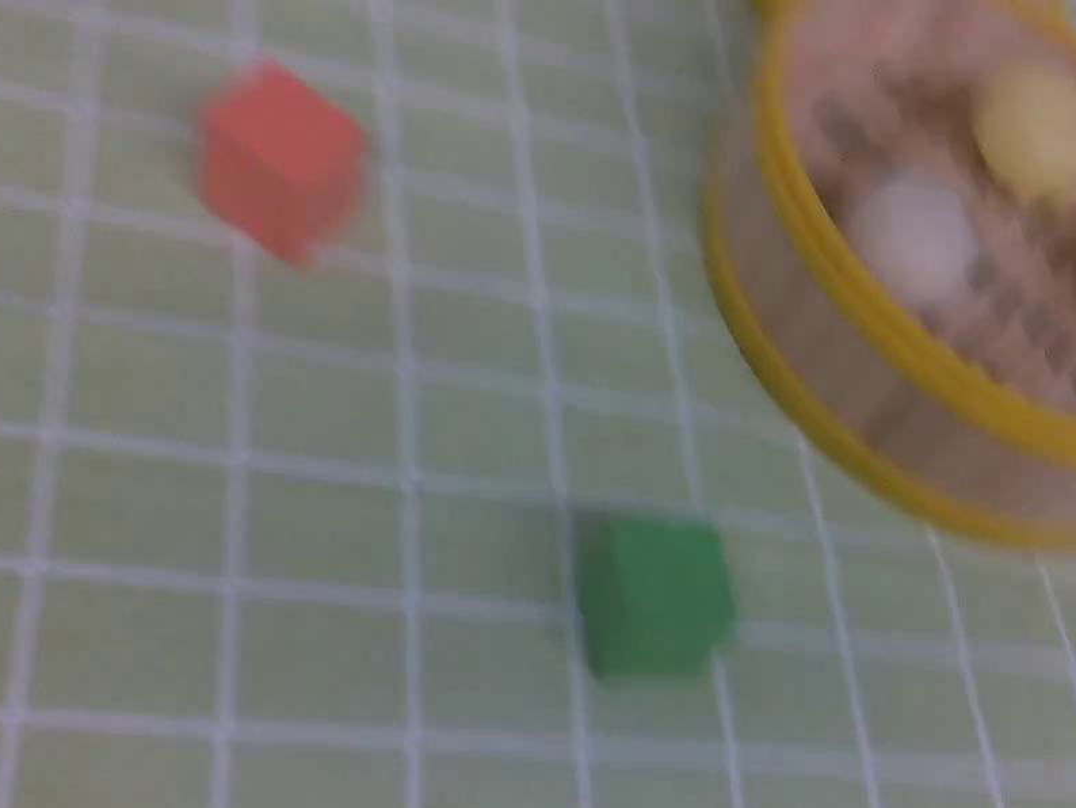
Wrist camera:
Of the red cube near (283,144) and the green cube near (651,564), how many sit further right in the photo than the green cube near (651,564): none or one?
[A] none
[B] one
[A]

Tearing strips off a print of this image starting at its bottom, which of the green cube near (651,564) or the red cube near (283,144) is torn away first?
[A] the green cube
[B] the red cube
[A]

In the camera's view, should the gripper head left or right to get from the green cube near (651,564) to the red cube near (283,144)?
[A] right
[B] left
[B]

